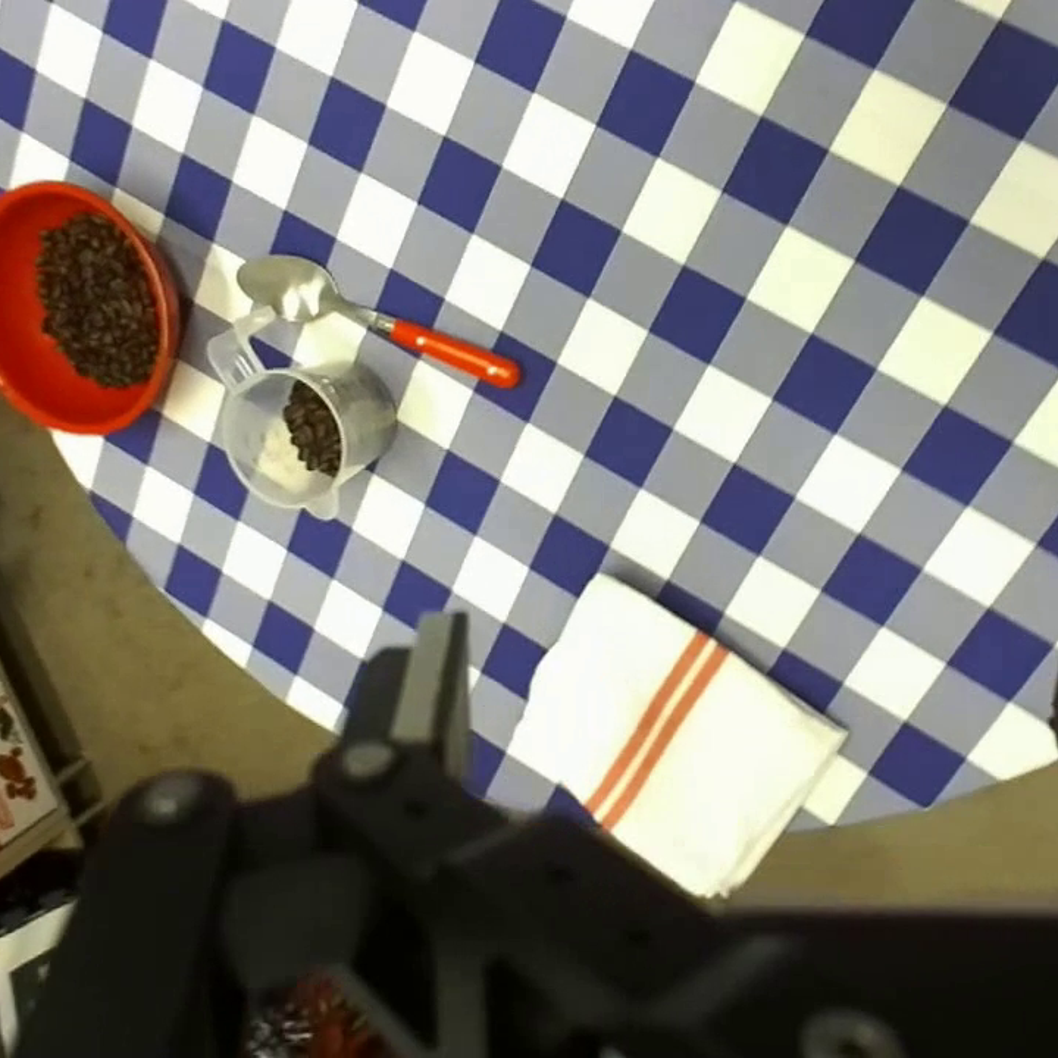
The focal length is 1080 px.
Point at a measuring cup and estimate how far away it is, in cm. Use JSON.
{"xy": [252, 431], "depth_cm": 67.5}
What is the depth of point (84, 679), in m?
1.825
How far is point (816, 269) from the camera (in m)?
0.575
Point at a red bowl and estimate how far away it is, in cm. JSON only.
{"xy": [49, 391], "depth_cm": 73.2}
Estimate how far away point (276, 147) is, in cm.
66.1
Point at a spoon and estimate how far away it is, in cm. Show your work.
Pixel: (284, 281)
Endpoints: (238, 270), (514, 362)
Apparent size = √((514 - 238)² + (362 - 270)²) = 291 px
True size ≈ 18.2 cm
Distance from the camera = focal length · true size / apparent size = 1080 · 18.2 / 291 = 67.5 cm
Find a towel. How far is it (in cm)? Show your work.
Pixel: (676, 739)
Endpoints: (545, 656), (787, 825)
Apparent size = √((787 - 545)² + (825 - 656)²) = 295 px
True size ≈ 17.6 cm
Distance from the camera = focal length · true size / apparent size = 1080 · 17.6 / 295 = 64.4 cm
